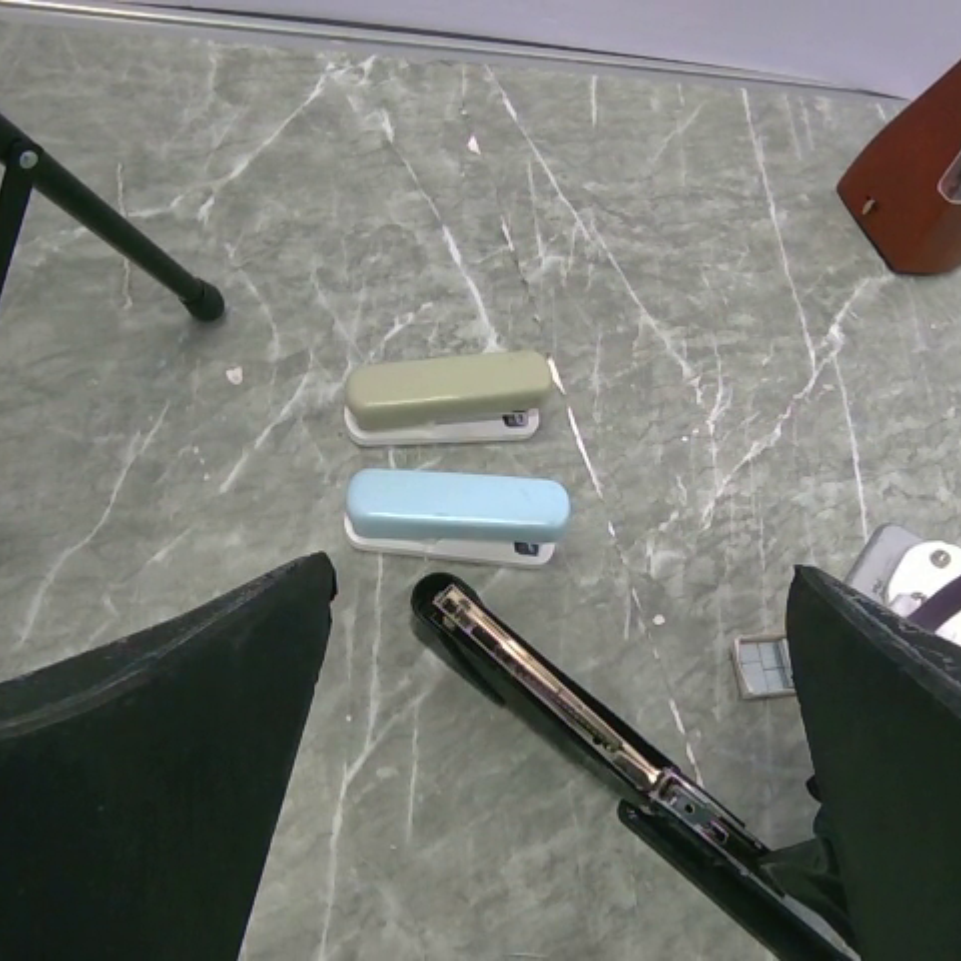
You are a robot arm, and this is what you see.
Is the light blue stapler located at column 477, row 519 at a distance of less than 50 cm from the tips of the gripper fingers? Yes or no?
Yes

